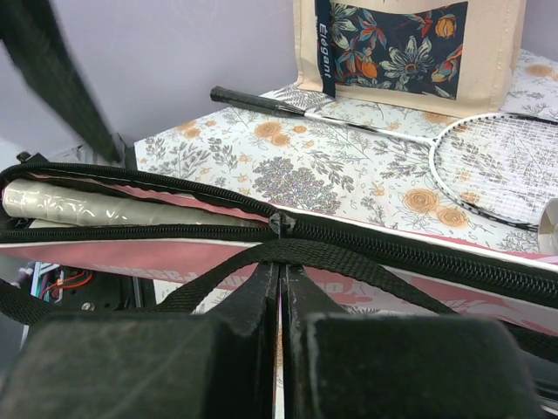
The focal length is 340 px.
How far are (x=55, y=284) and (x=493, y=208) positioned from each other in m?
0.54

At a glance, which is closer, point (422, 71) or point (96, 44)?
point (422, 71)

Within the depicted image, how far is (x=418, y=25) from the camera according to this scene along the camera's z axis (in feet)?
1.42

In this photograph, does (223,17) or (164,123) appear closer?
(223,17)

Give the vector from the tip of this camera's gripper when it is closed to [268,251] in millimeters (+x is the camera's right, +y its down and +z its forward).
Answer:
(-4, -5, -21)

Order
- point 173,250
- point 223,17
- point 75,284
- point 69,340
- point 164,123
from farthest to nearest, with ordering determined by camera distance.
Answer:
point 164,123
point 223,17
point 75,284
point 173,250
point 69,340

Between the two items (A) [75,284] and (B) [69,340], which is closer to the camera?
(B) [69,340]

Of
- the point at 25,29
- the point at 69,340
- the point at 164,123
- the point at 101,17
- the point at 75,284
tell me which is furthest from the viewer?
the point at 164,123

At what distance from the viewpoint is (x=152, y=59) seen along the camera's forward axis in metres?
0.59

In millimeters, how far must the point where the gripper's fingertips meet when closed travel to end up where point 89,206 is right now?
104

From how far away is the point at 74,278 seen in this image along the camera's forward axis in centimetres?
41.8

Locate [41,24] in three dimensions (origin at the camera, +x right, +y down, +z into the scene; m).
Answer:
(-0.082, -0.064, 0.115)

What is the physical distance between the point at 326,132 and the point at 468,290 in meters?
0.43

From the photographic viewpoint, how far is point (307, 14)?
53.6 cm

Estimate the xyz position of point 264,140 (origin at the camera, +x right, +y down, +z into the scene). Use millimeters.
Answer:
(-29, -117, 554)

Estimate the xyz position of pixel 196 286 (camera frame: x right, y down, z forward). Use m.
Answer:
(-0.034, 0.029, 0.137)

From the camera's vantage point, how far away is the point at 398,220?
0.40 meters

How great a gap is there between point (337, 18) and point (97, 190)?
1.484 feet

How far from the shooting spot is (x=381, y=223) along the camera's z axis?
0.40 metres

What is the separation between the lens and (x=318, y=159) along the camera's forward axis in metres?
0.50

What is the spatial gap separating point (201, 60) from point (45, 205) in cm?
52.2

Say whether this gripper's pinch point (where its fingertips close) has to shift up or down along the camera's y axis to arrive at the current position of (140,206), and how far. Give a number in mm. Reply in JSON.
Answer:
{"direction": "up", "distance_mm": 23}

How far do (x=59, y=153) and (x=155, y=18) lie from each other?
30.8 cm

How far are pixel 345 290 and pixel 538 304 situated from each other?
71 millimetres

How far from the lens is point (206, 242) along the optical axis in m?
0.16

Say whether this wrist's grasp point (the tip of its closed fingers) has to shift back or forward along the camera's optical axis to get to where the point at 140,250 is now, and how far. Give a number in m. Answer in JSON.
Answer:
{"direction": "forward", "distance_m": 0.021}

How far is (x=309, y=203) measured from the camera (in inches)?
17.52
